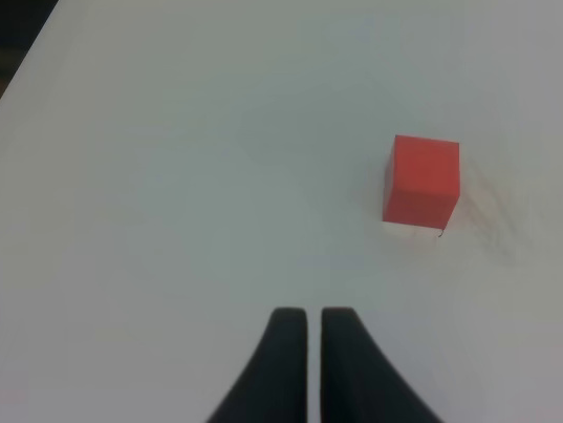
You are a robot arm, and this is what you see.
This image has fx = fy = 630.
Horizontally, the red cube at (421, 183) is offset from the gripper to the right.
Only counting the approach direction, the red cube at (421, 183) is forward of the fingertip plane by 229 mm.
